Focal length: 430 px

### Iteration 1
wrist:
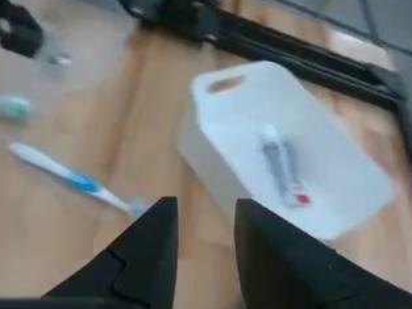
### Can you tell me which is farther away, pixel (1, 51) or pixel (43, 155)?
pixel (1, 51)


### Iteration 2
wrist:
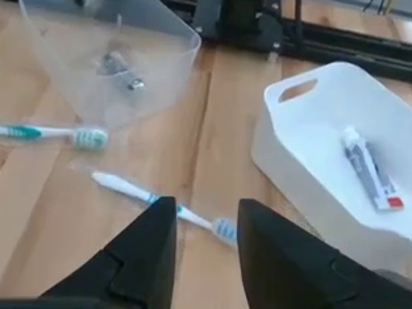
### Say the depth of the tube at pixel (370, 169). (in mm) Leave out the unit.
457

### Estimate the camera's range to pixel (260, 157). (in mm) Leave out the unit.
446

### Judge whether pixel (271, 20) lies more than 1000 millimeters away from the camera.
No

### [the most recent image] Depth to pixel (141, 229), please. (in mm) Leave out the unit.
84

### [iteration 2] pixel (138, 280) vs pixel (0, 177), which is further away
pixel (0, 177)

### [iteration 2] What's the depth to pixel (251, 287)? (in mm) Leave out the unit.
92

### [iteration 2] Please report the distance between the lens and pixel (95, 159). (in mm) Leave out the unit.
422

